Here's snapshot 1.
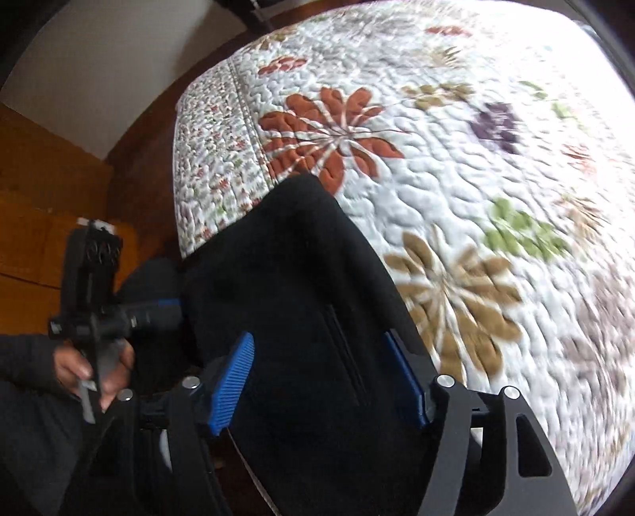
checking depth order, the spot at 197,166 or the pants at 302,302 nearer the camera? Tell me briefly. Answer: I'd say the pants at 302,302.
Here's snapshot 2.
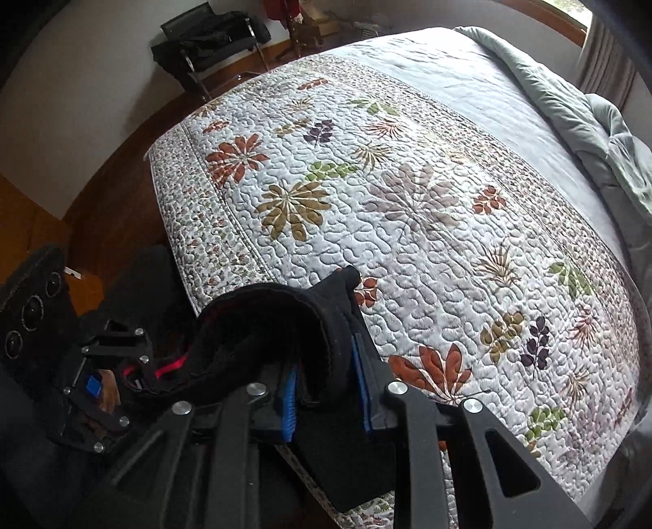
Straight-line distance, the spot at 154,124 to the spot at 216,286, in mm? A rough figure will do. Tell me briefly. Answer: Roughly 2371mm in a straight line.
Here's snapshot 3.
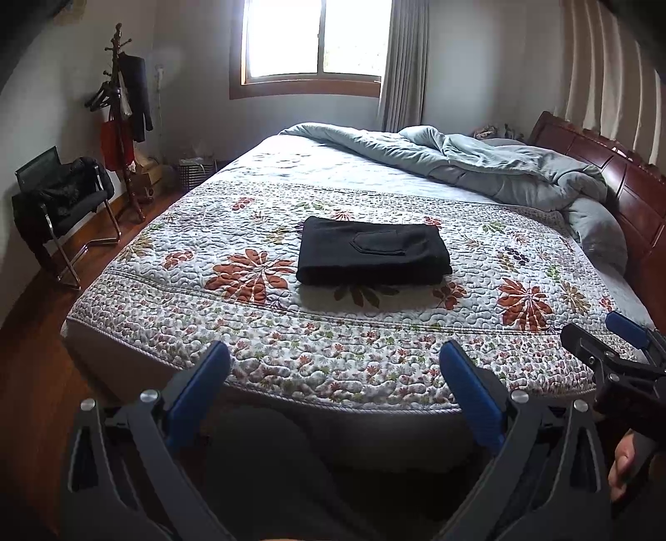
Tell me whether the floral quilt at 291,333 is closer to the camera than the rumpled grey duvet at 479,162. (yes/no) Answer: yes
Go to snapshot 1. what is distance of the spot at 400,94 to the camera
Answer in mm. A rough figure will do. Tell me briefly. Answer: Around 235mm.
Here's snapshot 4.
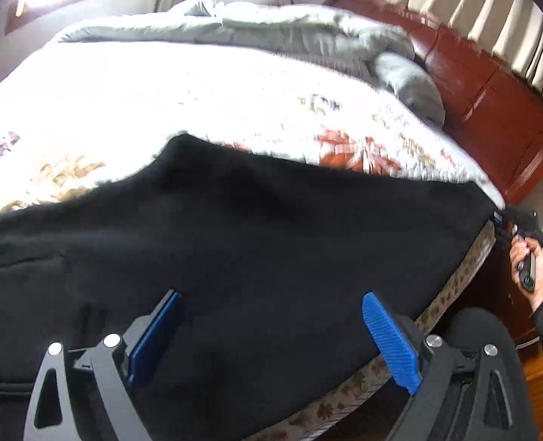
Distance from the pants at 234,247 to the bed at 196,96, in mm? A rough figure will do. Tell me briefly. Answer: Somewhere around 281mm.
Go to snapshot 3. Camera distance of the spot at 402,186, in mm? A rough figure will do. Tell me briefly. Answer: About 1026mm from the camera.
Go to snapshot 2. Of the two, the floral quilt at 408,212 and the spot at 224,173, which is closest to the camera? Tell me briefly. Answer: That would be the floral quilt at 408,212.
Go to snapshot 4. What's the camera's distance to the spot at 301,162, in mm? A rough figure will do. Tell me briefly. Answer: It's about 231mm away.
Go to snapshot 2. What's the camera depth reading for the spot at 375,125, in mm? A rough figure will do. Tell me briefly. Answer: Approximately 507mm.
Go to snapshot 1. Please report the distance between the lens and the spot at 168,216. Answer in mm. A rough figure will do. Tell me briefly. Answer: Close to 1086mm.
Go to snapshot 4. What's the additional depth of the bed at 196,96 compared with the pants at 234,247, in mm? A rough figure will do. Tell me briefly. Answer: 155mm.
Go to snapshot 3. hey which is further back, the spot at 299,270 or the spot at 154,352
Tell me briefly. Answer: My answer is the spot at 299,270.
